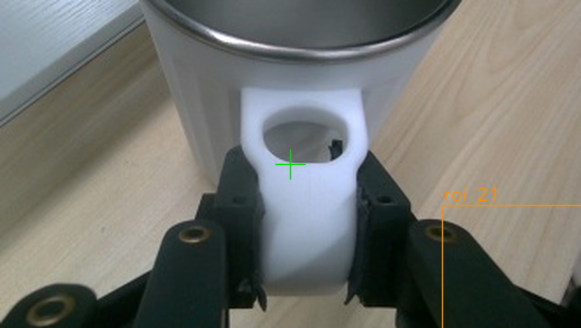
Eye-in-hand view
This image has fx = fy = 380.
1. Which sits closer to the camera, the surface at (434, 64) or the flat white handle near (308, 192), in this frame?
the flat white handle near (308, 192)
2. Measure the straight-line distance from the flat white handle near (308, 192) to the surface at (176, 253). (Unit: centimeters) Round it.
3 cm
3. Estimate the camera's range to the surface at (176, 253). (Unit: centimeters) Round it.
6 cm
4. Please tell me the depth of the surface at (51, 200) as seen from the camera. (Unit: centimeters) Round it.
16 cm
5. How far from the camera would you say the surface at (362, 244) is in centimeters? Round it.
8 cm
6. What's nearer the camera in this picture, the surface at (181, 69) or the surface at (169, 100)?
the surface at (181, 69)
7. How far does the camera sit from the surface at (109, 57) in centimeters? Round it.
19 cm
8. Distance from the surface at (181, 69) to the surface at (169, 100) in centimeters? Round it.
10 cm
